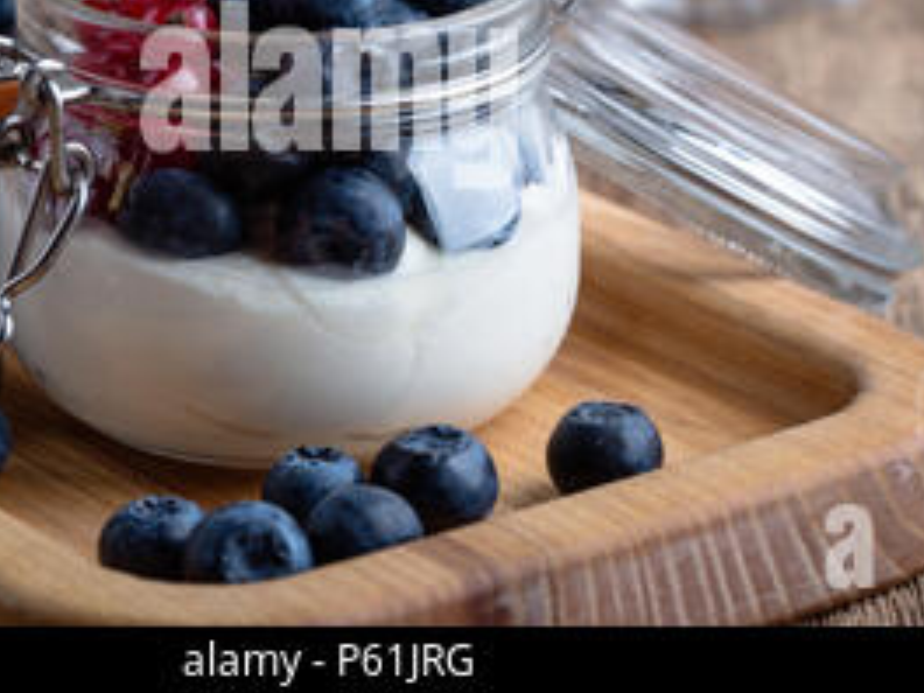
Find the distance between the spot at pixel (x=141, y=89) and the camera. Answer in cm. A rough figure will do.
about 48 centimetres
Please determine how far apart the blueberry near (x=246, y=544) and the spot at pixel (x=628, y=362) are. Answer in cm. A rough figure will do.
about 10 centimetres
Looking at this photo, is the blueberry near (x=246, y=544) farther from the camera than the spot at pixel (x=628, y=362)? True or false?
false
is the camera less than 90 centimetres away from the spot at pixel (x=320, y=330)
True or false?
true
